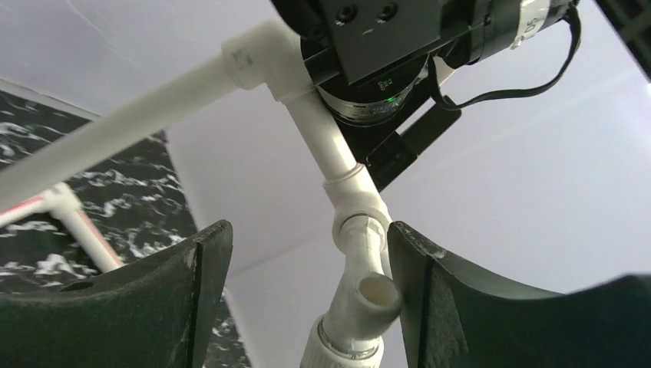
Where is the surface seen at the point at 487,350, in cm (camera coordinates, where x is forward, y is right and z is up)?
(6.2, 3.0, -3.1)

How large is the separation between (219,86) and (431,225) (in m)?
0.56

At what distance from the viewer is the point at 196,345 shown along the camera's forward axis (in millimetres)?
107

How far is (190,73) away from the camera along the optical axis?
216mm

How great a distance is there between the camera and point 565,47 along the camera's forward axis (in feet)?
2.17

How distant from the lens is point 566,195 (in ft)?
2.09

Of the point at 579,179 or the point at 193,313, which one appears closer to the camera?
the point at 193,313

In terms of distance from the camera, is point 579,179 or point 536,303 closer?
point 536,303

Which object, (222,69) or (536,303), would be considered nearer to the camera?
(536,303)

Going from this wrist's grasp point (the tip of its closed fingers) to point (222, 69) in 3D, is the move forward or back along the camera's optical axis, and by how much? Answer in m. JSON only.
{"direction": "forward", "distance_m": 0.062}

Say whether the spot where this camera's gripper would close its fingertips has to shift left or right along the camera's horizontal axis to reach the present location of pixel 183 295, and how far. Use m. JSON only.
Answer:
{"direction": "left", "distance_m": 0.034}

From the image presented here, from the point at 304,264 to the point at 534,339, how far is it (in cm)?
68.8

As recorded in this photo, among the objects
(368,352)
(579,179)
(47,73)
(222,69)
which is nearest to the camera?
(368,352)

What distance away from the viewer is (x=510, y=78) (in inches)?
26.55

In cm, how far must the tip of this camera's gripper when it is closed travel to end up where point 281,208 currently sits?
60.0

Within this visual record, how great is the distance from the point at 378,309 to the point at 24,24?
0.60m

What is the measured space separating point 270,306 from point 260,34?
0.63 m

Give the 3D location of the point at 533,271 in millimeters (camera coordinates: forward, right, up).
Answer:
(638, 402, -162)

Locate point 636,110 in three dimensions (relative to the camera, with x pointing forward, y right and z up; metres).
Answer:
(0.628, 0.591, 0.147)

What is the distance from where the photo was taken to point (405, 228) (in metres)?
0.13

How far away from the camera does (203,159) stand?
78.6 centimetres

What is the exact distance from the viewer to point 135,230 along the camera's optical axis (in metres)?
0.56

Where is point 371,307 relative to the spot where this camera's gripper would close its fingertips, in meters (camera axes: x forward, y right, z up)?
(-0.032, 0.024, -0.025)

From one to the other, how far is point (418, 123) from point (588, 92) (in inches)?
23.63

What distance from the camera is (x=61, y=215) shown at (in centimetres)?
42.4

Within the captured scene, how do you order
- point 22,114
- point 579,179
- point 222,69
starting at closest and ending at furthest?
point 222,69
point 22,114
point 579,179

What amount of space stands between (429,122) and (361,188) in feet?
0.28
